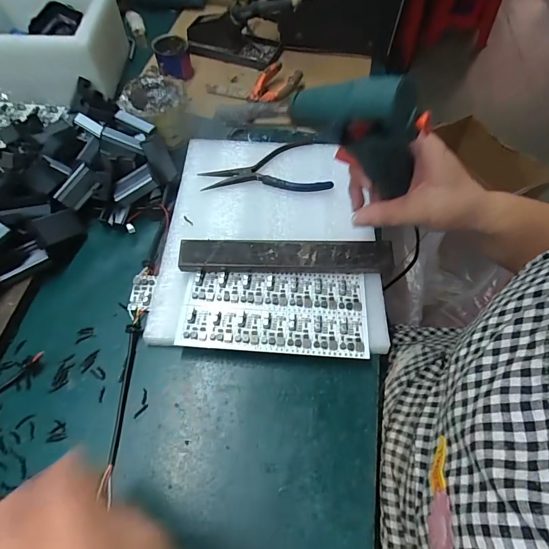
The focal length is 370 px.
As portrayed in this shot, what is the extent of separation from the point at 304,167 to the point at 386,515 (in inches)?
14.60

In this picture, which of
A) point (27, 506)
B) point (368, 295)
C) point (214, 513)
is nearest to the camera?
point (27, 506)

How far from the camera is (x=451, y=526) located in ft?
0.649

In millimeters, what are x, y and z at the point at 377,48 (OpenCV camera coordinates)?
(164, -361, 591)

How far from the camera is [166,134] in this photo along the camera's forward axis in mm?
470

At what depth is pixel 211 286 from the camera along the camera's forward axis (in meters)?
0.363

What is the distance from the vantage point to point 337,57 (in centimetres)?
57.5

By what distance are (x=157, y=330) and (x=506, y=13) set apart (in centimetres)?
254.4

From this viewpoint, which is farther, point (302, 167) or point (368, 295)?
point (302, 167)

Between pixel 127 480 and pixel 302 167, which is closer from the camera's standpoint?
pixel 127 480

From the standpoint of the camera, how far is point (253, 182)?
17.18 inches

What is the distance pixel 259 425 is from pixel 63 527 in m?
0.170

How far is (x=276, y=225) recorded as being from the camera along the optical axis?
1.345ft

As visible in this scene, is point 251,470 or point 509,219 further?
point 509,219

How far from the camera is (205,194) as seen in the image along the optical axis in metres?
0.428

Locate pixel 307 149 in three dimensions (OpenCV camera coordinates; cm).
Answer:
(4.2, -15.6, 46.5)

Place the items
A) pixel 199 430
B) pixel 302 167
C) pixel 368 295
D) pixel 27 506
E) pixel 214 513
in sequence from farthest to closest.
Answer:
pixel 302 167 → pixel 368 295 → pixel 199 430 → pixel 214 513 → pixel 27 506

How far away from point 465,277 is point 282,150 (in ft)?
2.187

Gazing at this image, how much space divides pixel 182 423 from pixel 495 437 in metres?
0.231

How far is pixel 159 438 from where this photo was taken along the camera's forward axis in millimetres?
307

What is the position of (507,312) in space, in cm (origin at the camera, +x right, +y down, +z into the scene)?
(15.7, 2.6, 24.9)

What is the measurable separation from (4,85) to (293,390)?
21.18 inches

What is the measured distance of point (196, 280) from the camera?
0.364 meters
